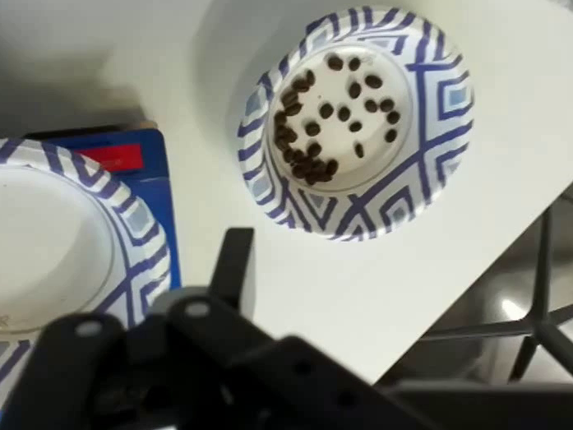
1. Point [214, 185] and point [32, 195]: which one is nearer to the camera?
Point [32, 195]
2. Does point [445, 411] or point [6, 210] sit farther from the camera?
Point [6, 210]
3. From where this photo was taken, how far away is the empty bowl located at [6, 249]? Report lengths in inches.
12.4 inches
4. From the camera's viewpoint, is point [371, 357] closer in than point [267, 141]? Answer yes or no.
No
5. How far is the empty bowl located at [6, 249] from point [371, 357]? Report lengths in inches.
12.2 inches
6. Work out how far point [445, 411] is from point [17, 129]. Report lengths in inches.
11.8 inches
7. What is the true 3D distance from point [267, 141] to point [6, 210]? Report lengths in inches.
5.8 inches
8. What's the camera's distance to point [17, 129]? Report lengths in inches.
12.9 inches
